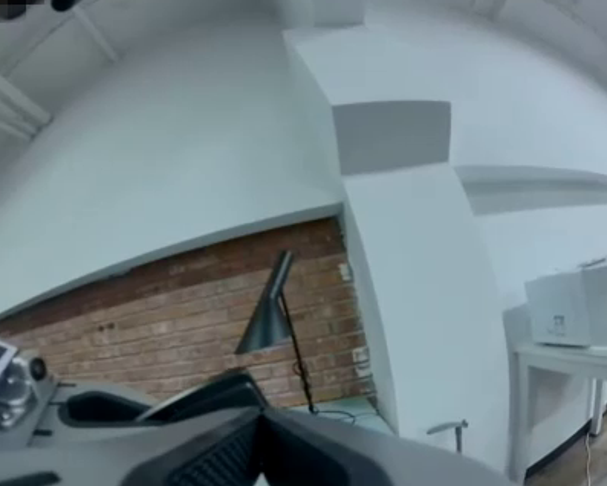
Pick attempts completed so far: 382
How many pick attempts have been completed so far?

So far, 382 pick attempts have been completed.

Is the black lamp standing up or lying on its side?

Standing up

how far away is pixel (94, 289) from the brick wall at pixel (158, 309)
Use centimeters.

Approximately 39 centimeters

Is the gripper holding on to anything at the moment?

No, it doesn't appear to be holding anything.

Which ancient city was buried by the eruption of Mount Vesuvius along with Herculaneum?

Pompeii

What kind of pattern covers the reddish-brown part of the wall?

Brick

